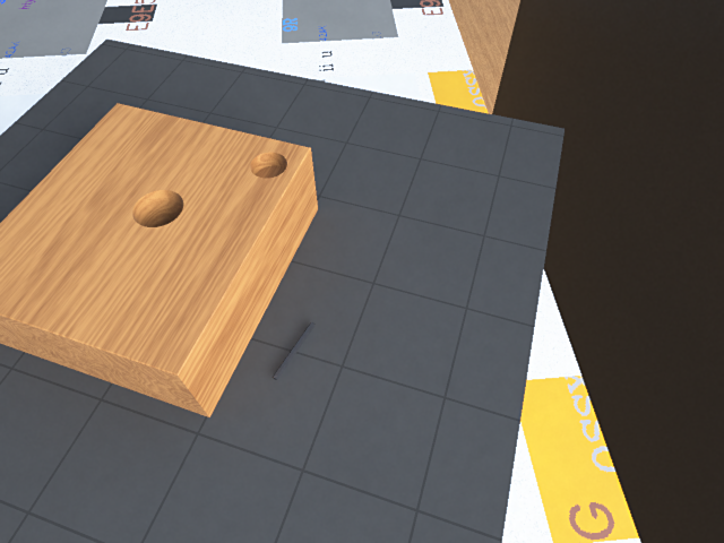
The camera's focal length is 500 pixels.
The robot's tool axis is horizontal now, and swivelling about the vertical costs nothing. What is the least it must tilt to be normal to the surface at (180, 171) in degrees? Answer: 90
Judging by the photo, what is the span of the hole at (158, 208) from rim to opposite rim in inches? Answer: 1
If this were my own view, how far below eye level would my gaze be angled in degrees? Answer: 55
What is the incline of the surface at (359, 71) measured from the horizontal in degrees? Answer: 0
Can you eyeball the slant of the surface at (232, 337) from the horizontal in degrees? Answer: 90
